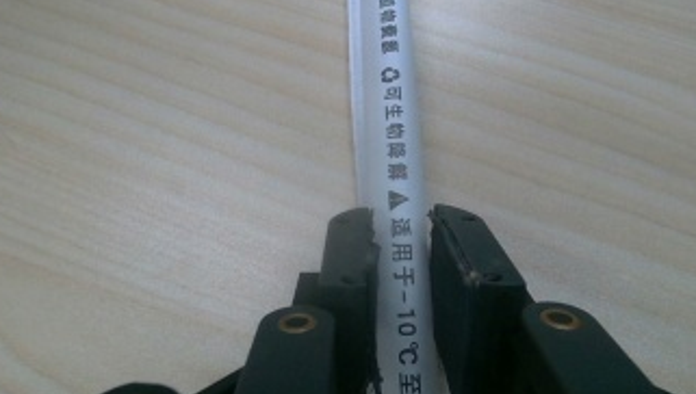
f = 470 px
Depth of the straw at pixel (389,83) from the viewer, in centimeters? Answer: About 11.0 centimeters.
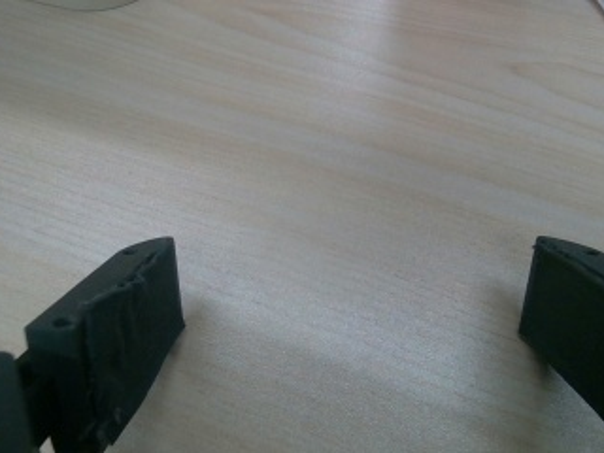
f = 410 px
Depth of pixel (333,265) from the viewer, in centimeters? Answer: About 11.0 centimeters.
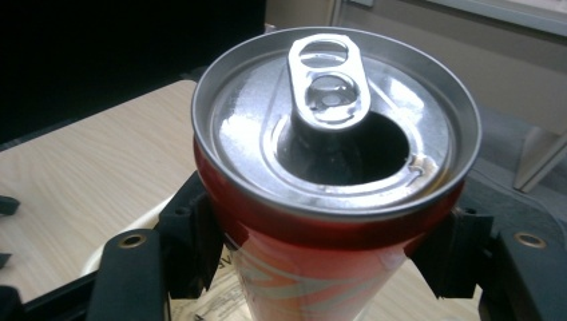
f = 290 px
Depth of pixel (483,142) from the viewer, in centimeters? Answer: About 165.3 centimeters.
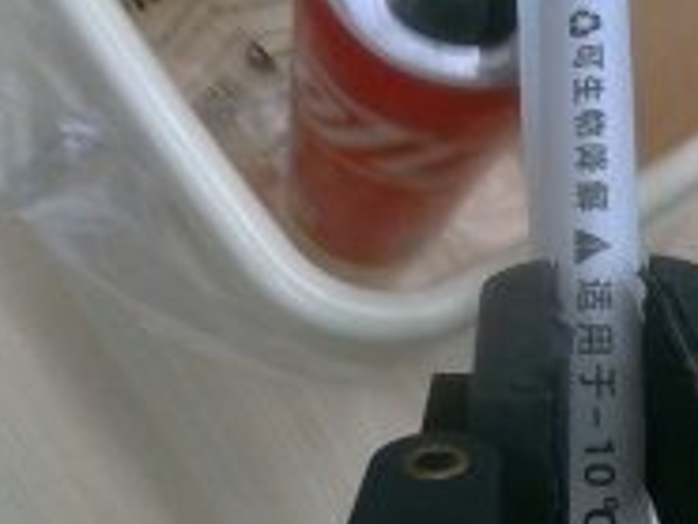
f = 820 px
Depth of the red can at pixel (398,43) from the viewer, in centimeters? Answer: About 14.2 centimeters.
